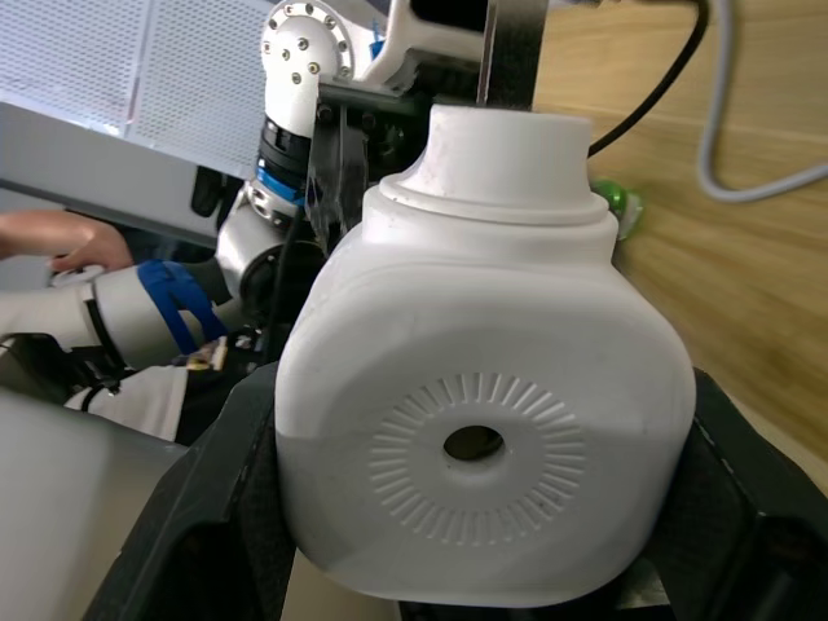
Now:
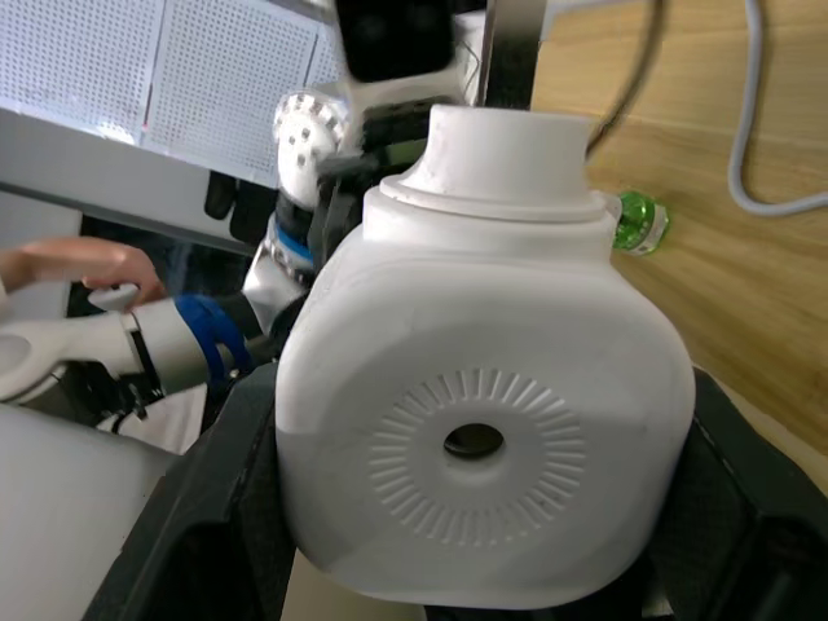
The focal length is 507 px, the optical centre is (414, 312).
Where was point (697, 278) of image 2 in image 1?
[667, 264]
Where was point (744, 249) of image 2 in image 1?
[711, 234]
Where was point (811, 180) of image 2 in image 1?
[775, 167]
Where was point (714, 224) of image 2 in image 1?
[684, 211]
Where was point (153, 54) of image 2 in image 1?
[140, 46]
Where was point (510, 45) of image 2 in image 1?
on the gripper
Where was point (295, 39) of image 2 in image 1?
hidden
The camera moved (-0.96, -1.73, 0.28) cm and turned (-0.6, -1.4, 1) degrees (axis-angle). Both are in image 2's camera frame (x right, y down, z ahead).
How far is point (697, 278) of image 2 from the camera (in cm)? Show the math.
Same point in image 1: (667, 264)
Lens distortion: small
Corrected for the turn = (667, 264) rotated by (0.6, 1.4, -1) degrees = (682, 253)
Disparity in y = 253 - 278 = -25 px
Pixels from centre = 253 - 312 = -59 px
Depth = (focal length * move down - pixels from centre * move ahead) / disparity = (507 * (-1.73) - (-59) * 0.28) / (-25) = (-877.11 - (-16.52)) / (-25) = -860.59 / (-25) = 34.4 cm
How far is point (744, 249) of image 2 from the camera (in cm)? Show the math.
Same point in image 1: (711, 234)
Lens distortion: small
Corrected for the turn = (711, 234) rotated by (0.6, 1.4, -1) degrees = (727, 222)
Disparity in y = 222 - 249 = -27 px
Pixels from centre = 222 - 312 = -90 px
Depth = (focal length * move down - pixels from centre * move ahead) / disparity = (507 * (-1.73) - (-90) * 0.28) / (-27) = (-877.11 - (-25.2)) / (-27) = -851.91 / (-27) = 31.6 cm
